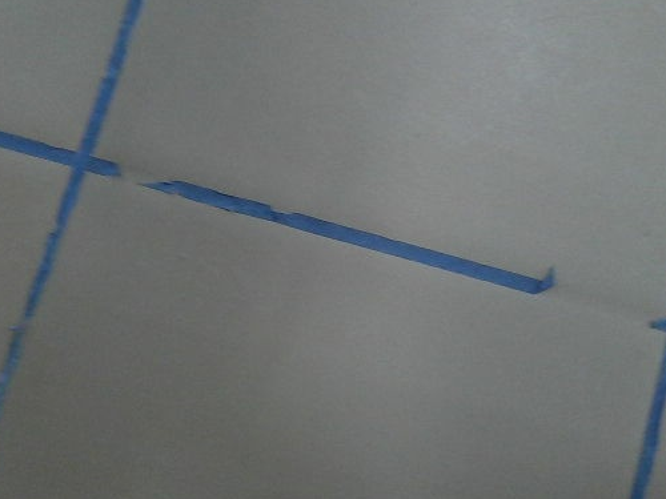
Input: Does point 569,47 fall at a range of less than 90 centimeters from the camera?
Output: yes
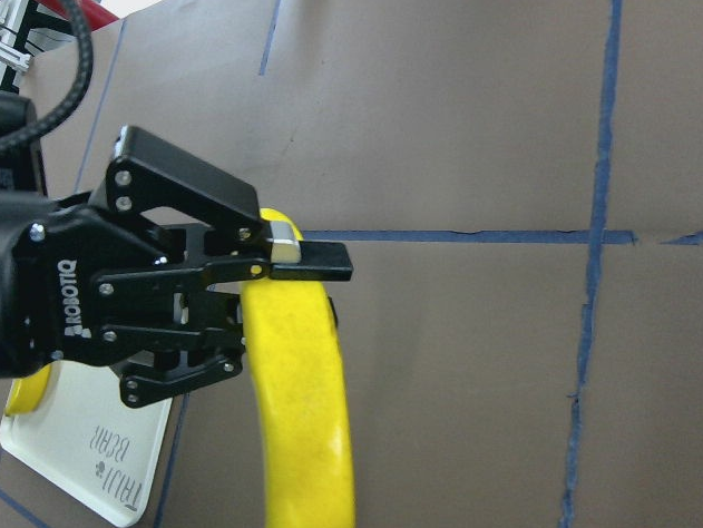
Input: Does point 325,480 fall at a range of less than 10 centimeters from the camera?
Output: no
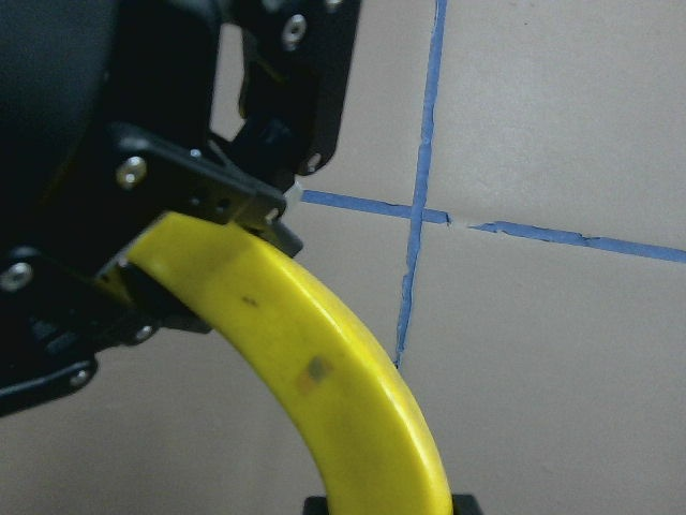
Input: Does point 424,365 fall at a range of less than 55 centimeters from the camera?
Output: yes
